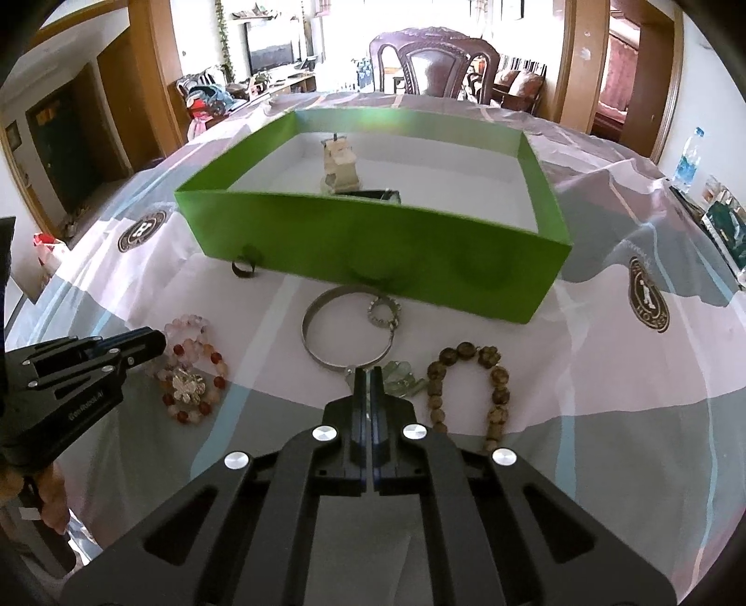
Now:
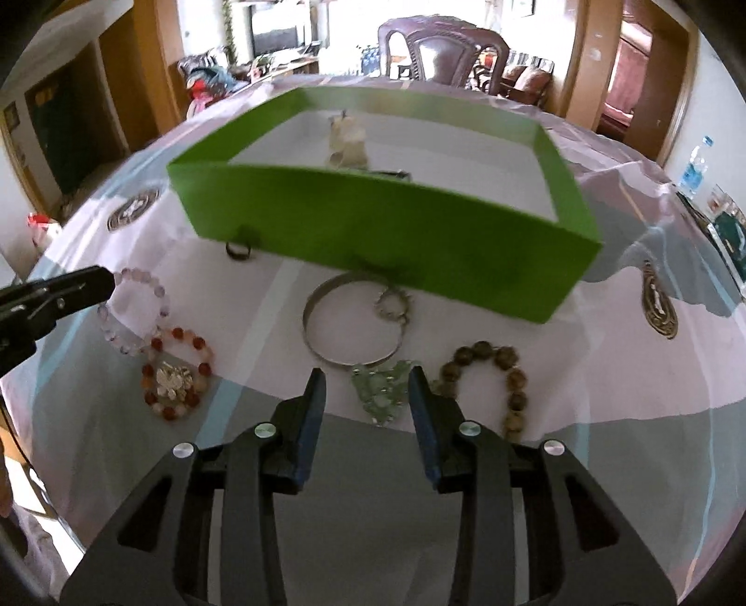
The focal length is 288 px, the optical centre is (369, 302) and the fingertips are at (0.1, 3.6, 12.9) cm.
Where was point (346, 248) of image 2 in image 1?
[341, 263]
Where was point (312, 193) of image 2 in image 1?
[305, 216]
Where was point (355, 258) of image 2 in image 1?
[349, 272]
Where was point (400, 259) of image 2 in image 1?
[390, 272]
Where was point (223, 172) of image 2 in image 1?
[226, 198]
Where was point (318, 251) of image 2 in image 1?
[316, 267]
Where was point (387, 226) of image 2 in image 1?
[373, 242]
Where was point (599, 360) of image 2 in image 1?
[584, 355]
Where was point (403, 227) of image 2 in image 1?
[387, 243]
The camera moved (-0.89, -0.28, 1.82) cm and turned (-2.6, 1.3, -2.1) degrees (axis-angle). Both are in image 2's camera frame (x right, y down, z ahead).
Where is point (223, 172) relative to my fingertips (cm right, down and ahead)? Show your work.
Match in image 1: (226, 198)
Lens distortion: too large to triangulate
Depth by eye ≈ 14.4 cm
Right of the camera ≈ -8.8 cm
Down from the camera ≈ -7.8 cm
Offset = (right, down, depth) - fingertips = (-8.8, -7.8, 14.4) - (0.1, 3.6, 12.9) = (-8.9, -11.4, 1.5) cm
Would closing now pinch that exact spot? no
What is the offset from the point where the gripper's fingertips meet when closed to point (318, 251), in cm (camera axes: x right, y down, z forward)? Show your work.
Match in image 1: (316, 267)
Lens distortion: small
With the camera's turn undone = (316, 267) rotated by (2.6, -1.3, 2.1) degrees = (310, 251)
Parallax in x = 310 - 318 = -8 px, too small to triangulate
Depth by eye ≈ 17.9 cm
Right of the camera = (x - centre x) × depth / focal length = (318 - 369) × 17.9 / 288 = -3.2 cm
Down from the camera = (y - centre y) × depth / focal length = (251 - 302) × 17.9 / 288 = -3.2 cm
Offset = (right, down, depth) - fingertips = (-3.2, -3.2, 17.9) - (0.1, 3.6, 12.9) = (-3.3, -6.8, 5.0) cm
Would closing now pinch that exact spot? no
